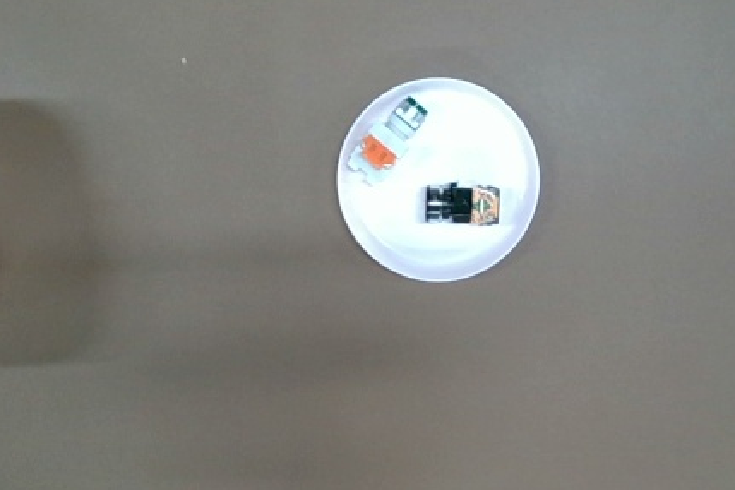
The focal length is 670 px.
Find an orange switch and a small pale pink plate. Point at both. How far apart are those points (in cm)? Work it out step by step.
Orange switch: pixel (379, 153), depth ≈ 59.0 cm
Small pale pink plate: pixel (424, 249), depth ≈ 62.9 cm
Difference across the image ≈ 9.2 cm
Depth difference = 62.9 − 59.0 = 3.9 cm
Straight-line distance = √(difference across the image² + depth difference²) = √(9.2² + 3.9²) = 10.0 cm
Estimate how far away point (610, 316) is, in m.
0.638
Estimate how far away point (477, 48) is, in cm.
60.0
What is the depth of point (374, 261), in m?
0.636
